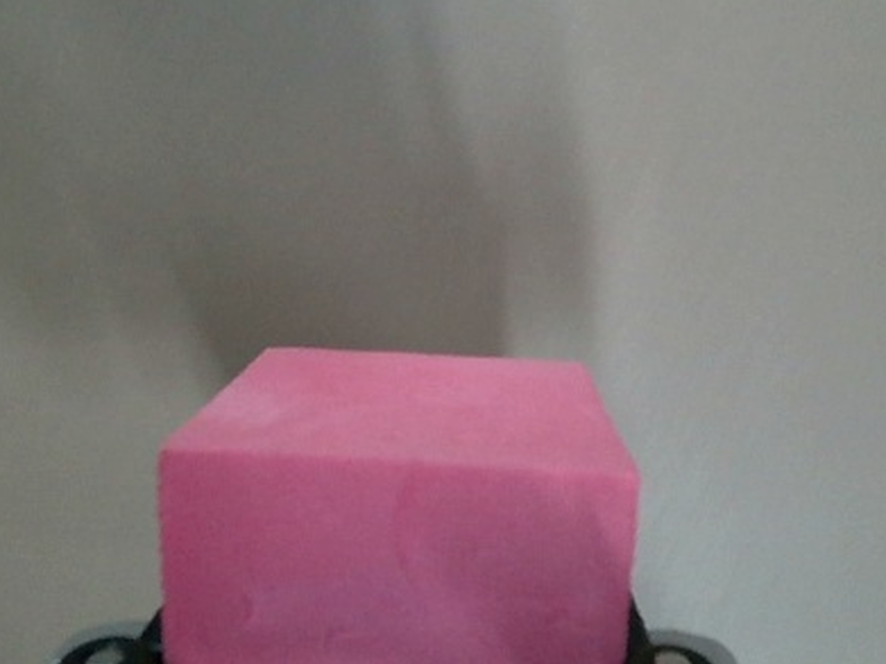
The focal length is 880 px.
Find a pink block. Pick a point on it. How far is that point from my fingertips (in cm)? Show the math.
Where the fingertips would meet: at (412, 609), depth ~ 16.4 cm
Pink block: at (402, 529), depth ~ 10.8 cm
Forward = object depth - fingertip depth = 10.8 - 16.4 = -5.6 cm
Right of the fingertips ~ 0.2 cm
Down from the fingertips ~ -3.1 cm
Total distance = sqrt(forward**2 + right**2 + down**2) = sqrt((-5.6)**2 + 0.2**2 + (-3.1)**2) = 6.4 cm
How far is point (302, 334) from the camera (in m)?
0.207
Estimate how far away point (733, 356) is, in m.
0.210
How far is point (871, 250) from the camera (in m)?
0.207
